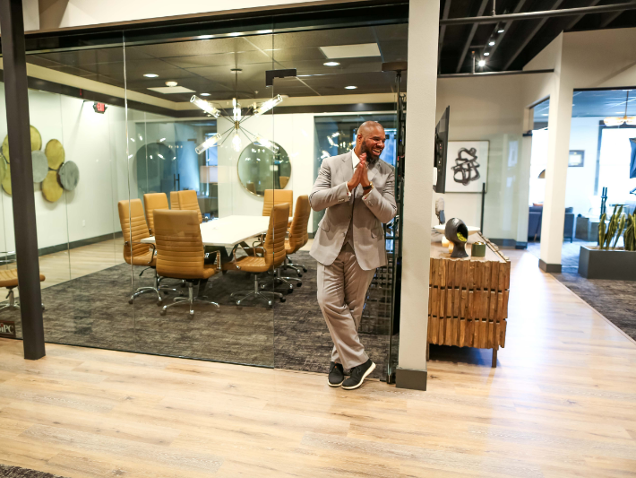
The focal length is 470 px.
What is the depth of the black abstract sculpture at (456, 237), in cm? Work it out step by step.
Endpoints: (457, 218), (457, 257)
True size: about 28.0 cm
Size in the image = 257 - 218 = 39 px
Distance from the camera = focal length * true size / size in the image = 470 * 28.0 / 39 = 337.4 cm
